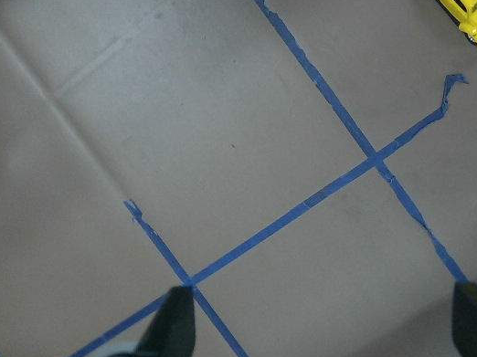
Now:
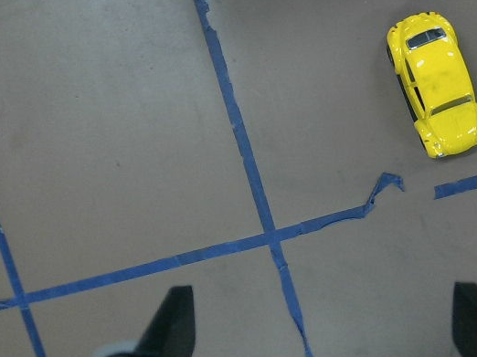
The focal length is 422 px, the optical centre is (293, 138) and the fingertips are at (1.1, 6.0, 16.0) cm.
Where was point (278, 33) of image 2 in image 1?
out of view
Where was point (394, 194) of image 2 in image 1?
[461, 89]
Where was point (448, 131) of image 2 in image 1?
out of view
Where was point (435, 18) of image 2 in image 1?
out of view
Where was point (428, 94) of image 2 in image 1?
out of view
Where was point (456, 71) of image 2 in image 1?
out of view
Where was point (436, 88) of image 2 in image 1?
out of view
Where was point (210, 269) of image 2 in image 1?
[334, 203]
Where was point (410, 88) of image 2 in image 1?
out of view
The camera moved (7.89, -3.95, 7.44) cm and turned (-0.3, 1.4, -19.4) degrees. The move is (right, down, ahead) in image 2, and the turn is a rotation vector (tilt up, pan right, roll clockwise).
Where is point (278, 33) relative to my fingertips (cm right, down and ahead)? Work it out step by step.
Same point in image 1: out of view, so can't triangulate
Depth by eye ~ 33.5 cm
Right of the camera = (x - centre x) * depth / focal length = (278 - 293) * 33.5 / 422 = -1.2 cm
Down from the camera = (y - centre y) * depth / focal length = (33 - 138) * 33.5 / 422 = -8.3 cm
Offset = (right, down, depth) - fingertips = (-1.2, -8.3, 33.5) - (1.1, 6.0, 16.0) = (-2.3, -14.3, 17.5) cm
If I closed now, would that point be between the fingertips? no
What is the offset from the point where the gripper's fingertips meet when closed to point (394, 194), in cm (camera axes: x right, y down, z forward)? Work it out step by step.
Same point in image 1: (461, 89)
Lens distortion: small
Without the rotation = (461, 89) rotated by (0.3, -1.4, 19.4) degrees = (456, 144)
Parallax in x = 456 - 394 = 62 px
Pixels from centre = 456 - 293 = 163 px
Depth = (focal length * move right - pixels from centre * move ahead) / parallax = (422 * 7.89 - 163 * 7.44) / 62 = (3329.58 - 1212.72) / 62 = 2116.86 / 62 = 34.1 cm
Right of the camera = (x - centre x) * depth / focal length = (394 - 293) * 34.1 / 422 = 8.2 cm
Down from the camera = (y - centre y) * depth / focal length = (194 - 138) * 34.1 / 422 = 4.5 cm
Offset = (right, down, depth) - fingertips = (8.2, 4.5, 34.1) - (1.1, 6.0, 16.0) = (7.1, -1.5, 18.1) cm
If I closed now, would that point be between the fingertips? no
